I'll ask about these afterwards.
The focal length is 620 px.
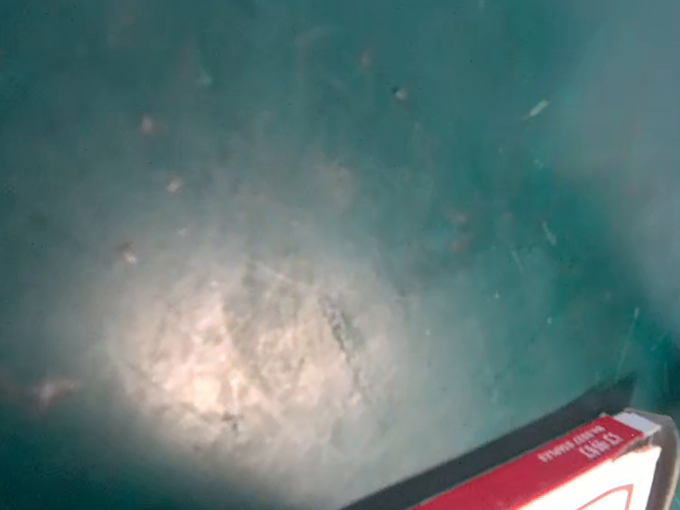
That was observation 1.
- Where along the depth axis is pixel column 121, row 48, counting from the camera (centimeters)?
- 6.4 cm
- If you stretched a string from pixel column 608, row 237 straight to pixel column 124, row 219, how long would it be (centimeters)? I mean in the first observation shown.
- 8.8 cm
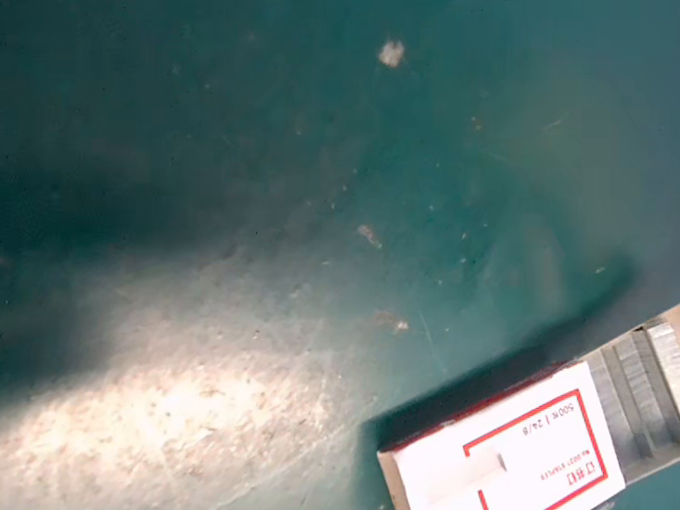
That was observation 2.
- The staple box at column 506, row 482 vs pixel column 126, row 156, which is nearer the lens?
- Pixel column 126, row 156
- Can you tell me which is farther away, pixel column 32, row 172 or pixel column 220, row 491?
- Pixel column 220, row 491
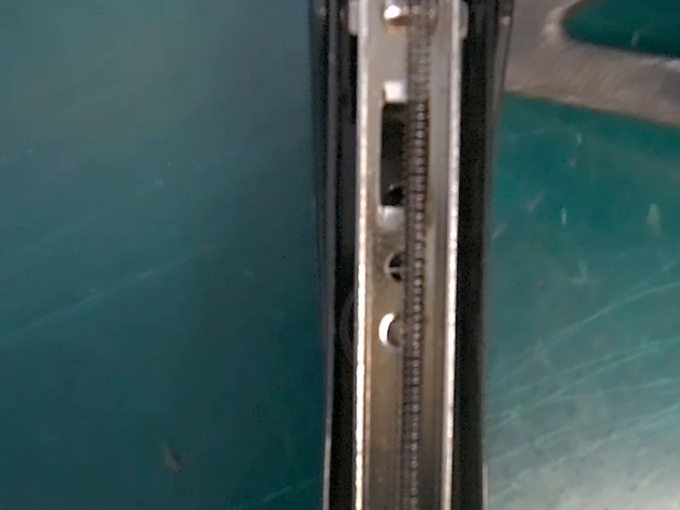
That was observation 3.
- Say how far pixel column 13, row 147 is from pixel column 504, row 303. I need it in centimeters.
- 9.4 cm
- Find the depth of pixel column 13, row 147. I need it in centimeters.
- 11.7 cm
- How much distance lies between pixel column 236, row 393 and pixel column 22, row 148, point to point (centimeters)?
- 5.6 cm
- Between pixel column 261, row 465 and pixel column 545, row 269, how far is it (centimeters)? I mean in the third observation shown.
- 6.4 cm
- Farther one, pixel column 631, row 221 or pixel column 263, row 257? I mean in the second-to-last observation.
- Pixel column 631, row 221
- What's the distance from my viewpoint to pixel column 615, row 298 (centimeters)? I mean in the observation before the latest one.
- 20.5 cm
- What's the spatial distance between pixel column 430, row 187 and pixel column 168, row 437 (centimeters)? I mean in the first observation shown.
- 4.6 cm
